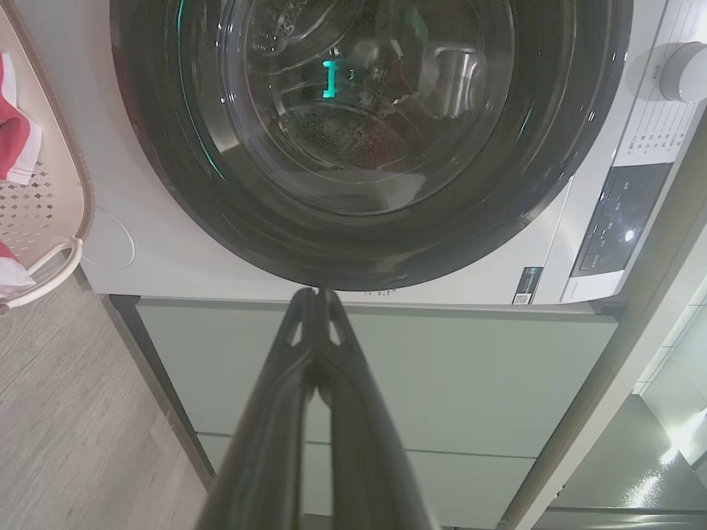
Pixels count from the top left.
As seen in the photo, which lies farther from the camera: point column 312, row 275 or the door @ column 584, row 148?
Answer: point column 312, row 275
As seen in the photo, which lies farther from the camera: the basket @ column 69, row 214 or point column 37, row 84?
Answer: basket @ column 69, row 214
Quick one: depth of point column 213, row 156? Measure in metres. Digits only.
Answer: 0.413
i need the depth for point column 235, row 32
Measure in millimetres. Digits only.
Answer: 395
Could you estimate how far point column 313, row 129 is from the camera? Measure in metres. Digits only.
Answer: 0.460
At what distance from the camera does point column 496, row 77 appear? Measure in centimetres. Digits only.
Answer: 39.2
